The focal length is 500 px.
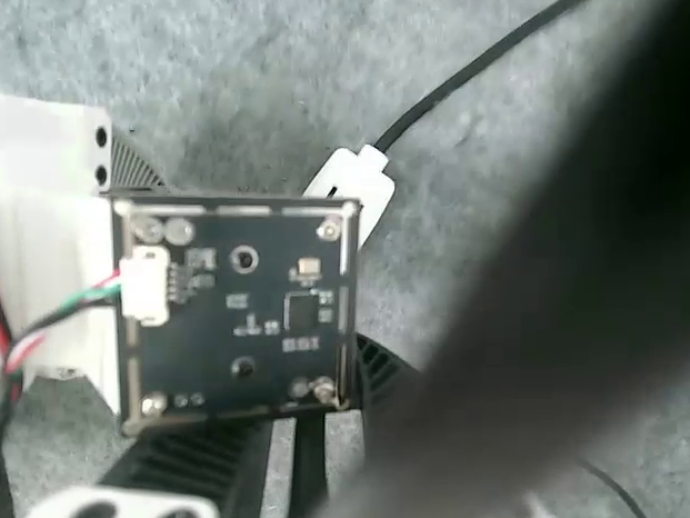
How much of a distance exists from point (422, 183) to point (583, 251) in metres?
0.074

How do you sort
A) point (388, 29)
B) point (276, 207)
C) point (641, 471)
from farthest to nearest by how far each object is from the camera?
point (641, 471), point (388, 29), point (276, 207)

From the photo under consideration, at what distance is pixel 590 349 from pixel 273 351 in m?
0.168

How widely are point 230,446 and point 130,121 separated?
162 mm

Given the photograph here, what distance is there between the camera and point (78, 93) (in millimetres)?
206

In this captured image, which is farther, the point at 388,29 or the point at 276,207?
the point at 388,29

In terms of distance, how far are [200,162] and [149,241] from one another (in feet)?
0.419

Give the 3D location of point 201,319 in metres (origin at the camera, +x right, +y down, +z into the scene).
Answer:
(-0.027, 0.011, 0.094)

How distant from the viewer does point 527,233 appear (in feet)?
0.690

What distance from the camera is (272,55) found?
7.99 inches

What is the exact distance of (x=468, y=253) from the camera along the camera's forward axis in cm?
21.1

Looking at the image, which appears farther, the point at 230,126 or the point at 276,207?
the point at 230,126

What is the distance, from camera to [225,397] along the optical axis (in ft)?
0.319

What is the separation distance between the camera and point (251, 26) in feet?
0.661

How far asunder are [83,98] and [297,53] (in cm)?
8.8

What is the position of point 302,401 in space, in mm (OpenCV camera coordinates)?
(-9, 30, 105)

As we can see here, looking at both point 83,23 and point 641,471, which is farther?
point 641,471

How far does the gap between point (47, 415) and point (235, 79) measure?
0.166 metres

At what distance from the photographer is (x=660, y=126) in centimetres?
20.5

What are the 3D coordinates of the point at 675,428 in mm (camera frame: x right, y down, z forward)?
(146, 75, 220)

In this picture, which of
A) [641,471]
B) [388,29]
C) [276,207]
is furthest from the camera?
[641,471]

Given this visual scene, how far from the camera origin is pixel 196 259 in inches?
3.63

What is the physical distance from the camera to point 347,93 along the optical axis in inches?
8.05
